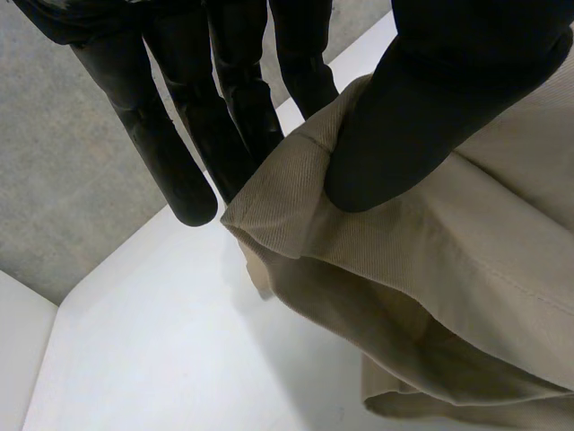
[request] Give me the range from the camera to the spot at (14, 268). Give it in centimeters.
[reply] 61.0 centimeters
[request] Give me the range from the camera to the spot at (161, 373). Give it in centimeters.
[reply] 31.1 centimeters
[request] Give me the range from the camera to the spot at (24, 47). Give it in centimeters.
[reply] 52.9 centimeters
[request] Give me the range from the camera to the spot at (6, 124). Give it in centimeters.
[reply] 54.8 centimeters
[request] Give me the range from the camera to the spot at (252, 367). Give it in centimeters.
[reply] 25.1 centimeters
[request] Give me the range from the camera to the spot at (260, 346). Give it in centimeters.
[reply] 26.1 centimeters
